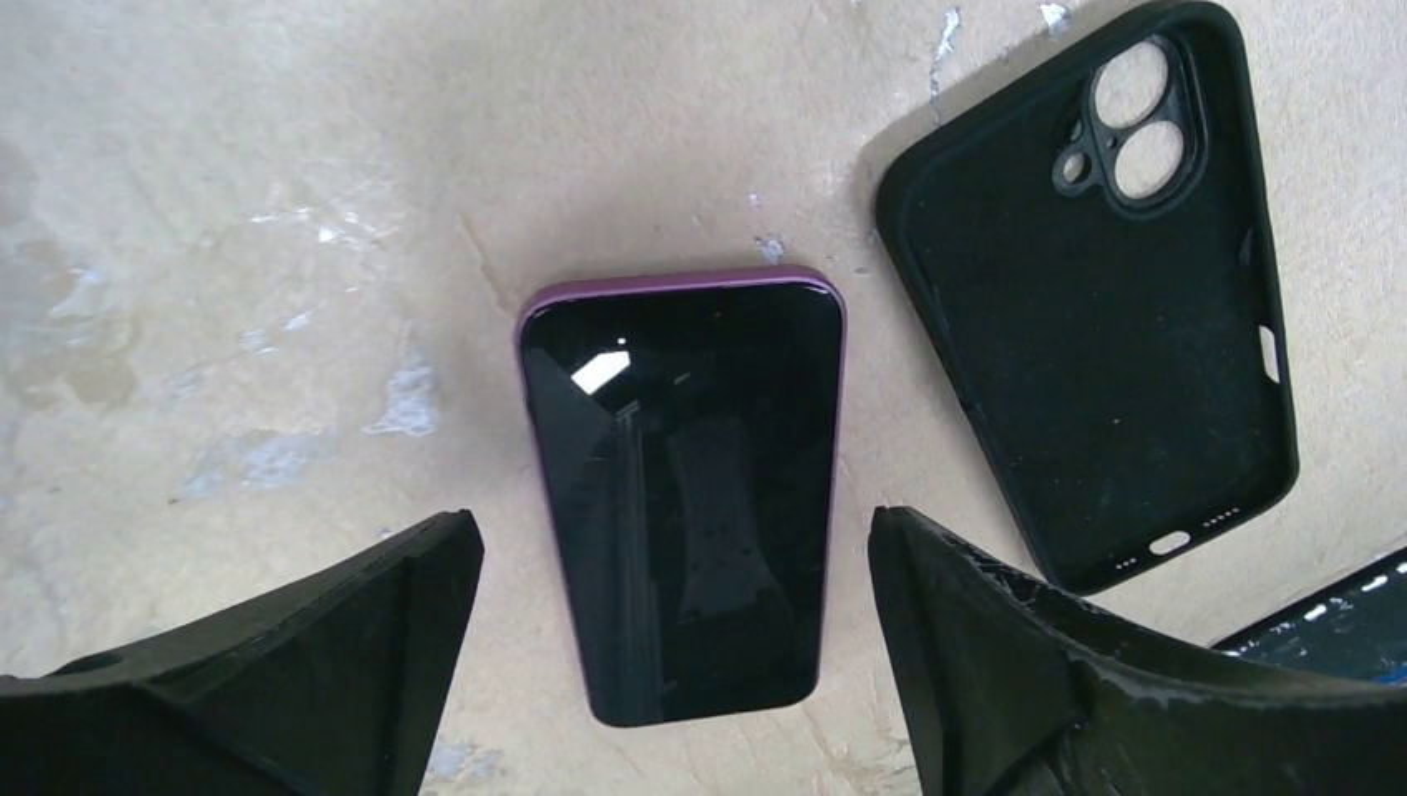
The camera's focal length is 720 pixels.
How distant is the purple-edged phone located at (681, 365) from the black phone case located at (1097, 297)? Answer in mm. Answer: Best guess: 100 millimetres.
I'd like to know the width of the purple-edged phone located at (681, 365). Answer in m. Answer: Best guess: 0.069 metres.
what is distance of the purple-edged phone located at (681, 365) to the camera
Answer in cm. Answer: It's roughly 15.6 centimetres from the lens.
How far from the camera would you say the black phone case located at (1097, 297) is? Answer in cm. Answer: 16.7 centimetres from the camera.
